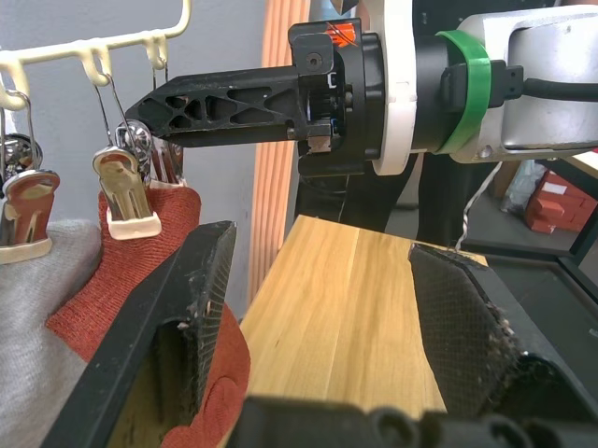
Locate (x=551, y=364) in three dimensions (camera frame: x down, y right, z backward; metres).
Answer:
(0.023, 0.041, -0.058)

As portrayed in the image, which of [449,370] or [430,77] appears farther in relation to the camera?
[430,77]

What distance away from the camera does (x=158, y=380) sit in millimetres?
61

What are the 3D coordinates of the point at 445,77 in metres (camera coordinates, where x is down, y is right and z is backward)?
(-0.052, 0.052, -0.128)

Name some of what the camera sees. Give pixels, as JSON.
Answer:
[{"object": "hanging rust-red sock", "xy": [141, 279]}]

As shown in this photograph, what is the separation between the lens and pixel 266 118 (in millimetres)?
130

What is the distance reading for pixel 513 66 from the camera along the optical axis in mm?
128

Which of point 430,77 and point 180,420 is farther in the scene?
point 430,77

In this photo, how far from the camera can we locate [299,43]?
0.119 meters

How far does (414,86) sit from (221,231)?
8.8cm

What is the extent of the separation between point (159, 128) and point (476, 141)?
0.119 m

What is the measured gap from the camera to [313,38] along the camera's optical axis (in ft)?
0.388

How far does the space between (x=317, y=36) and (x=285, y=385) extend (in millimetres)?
287

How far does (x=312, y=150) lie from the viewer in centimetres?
14.3

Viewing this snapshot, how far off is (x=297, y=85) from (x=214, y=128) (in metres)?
0.033

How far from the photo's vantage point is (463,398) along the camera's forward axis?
72 mm

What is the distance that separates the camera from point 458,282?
78mm

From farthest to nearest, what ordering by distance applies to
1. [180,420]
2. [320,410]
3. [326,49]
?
[326,49] → [180,420] → [320,410]
